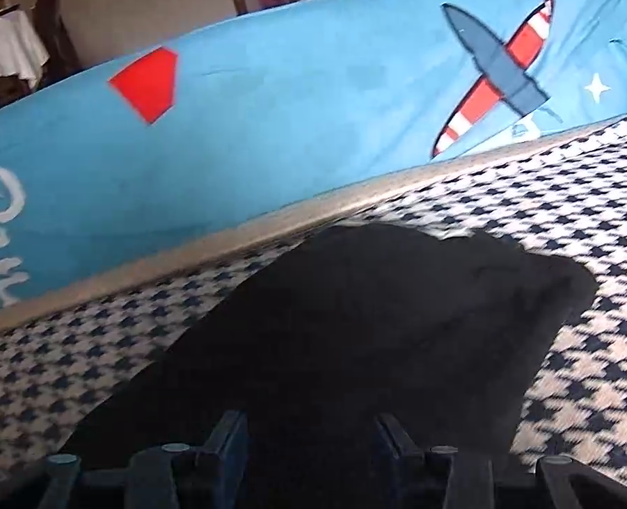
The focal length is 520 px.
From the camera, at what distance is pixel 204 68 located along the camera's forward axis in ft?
1.321

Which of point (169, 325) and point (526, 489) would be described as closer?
point (526, 489)

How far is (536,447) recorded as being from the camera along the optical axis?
214 mm

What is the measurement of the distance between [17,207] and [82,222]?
0.207 feet

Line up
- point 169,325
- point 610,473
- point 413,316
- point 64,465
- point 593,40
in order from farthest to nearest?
point 593,40 > point 169,325 > point 413,316 > point 610,473 > point 64,465

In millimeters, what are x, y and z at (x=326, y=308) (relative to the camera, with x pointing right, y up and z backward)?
(7, -29, -278)

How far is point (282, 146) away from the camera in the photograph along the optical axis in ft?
1.391

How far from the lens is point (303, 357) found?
0.256m

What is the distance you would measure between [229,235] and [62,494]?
0.359 metres

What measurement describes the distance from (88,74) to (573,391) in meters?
0.430

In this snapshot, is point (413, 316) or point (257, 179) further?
point (257, 179)

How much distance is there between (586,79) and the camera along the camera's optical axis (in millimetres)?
450

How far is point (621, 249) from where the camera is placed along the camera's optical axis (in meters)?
0.307

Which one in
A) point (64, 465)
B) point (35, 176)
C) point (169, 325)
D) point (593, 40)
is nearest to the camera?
point (64, 465)

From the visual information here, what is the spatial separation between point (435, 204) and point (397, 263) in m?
0.123

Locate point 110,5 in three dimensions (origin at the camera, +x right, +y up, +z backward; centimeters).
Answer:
(-153.0, 194.0, -343.7)

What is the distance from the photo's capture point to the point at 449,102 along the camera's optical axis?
43.8 centimetres

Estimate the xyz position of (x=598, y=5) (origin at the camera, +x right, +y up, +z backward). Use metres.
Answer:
(0.292, 0.265, -0.434)

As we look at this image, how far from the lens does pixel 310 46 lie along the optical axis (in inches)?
16.23

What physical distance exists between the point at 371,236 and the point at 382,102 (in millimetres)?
162

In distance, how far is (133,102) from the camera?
39.7cm

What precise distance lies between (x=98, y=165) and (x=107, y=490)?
372 mm

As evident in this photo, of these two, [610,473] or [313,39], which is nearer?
[610,473]
